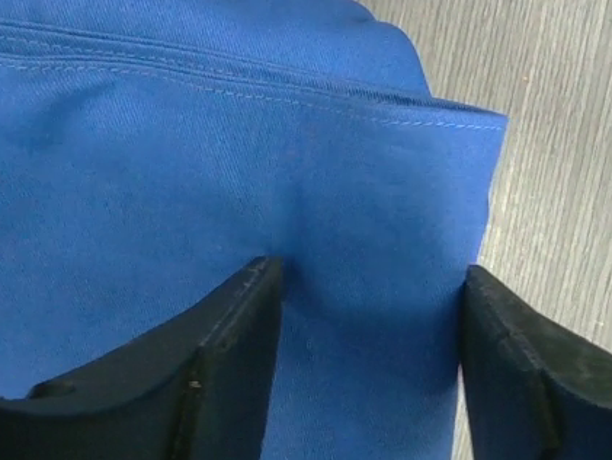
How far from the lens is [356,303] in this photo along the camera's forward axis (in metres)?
0.13

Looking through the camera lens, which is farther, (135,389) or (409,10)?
(409,10)

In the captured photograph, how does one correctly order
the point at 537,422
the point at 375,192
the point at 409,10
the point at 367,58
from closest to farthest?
the point at 537,422
the point at 375,192
the point at 367,58
the point at 409,10

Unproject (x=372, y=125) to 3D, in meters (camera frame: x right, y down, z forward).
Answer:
(0.013, -0.020, 0.118)

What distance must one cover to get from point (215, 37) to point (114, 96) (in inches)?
0.99

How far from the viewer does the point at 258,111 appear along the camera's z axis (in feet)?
0.43

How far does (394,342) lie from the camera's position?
0.434ft

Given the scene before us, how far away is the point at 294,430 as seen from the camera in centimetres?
14.4

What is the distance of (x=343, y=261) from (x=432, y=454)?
0.05 meters

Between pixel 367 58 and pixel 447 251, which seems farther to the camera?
pixel 367 58

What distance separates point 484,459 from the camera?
0.352 ft

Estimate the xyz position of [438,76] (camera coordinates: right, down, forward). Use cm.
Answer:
(4.8, -5.6, 22.2)

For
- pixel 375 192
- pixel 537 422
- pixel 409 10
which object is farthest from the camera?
pixel 409 10

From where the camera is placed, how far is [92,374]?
8.4 centimetres

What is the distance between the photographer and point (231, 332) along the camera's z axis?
0.10 m

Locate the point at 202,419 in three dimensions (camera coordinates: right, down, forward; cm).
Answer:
(-1.3, 2.5, 8.5)

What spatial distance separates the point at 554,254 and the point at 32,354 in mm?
179

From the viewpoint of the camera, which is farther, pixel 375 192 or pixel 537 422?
pixel 375 192

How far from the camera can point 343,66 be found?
142mm

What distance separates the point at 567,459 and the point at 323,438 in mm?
88

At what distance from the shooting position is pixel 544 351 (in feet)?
0.28

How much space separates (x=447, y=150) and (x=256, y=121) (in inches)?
1.61

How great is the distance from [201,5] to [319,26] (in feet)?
0.09
